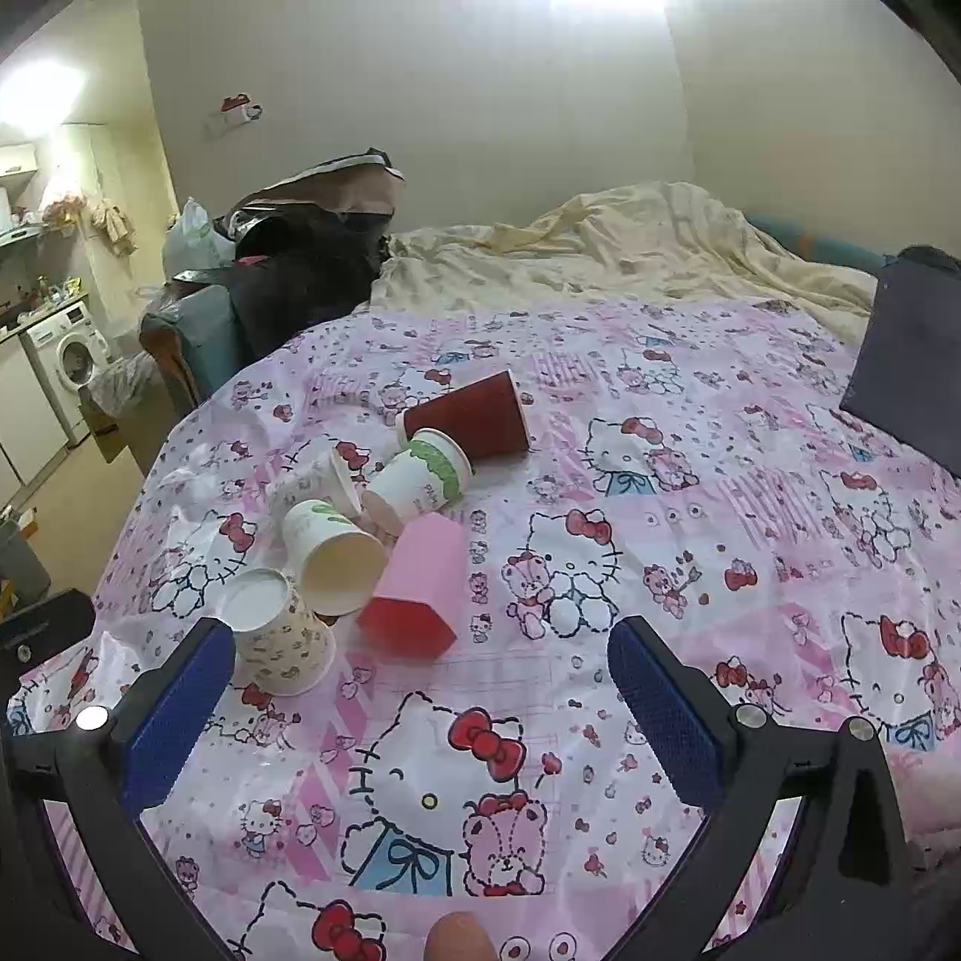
Operator: Suppose the wrist-camera picture is spun 180 degrees. Of the white cup @ [326, 478] or the pale yellow cartoon-print paper cup @ [284, 645], which ends up closer to the image's top?
(A) the white cup (B) the pale yellow cartoon-print paper cup
Robot: B
Operator: To swap the pale yellow cartoon-print paper cup @ [284, 645] and the patterned paper cup @ [429, 475], which way should someone at the camera slide the patterned paper cup @ [429, 475], right or left?
(A) right (B) left
Robot: B
Operator: If the wrist camera were rolled a full turn about its viewing axis before the shot, which side of the pale yellow cartoon-print paper cup @ [284, 645] would the patterned paper cup @ [429, 475] appear on, left or right?
(A) right (B) left
Robot: A
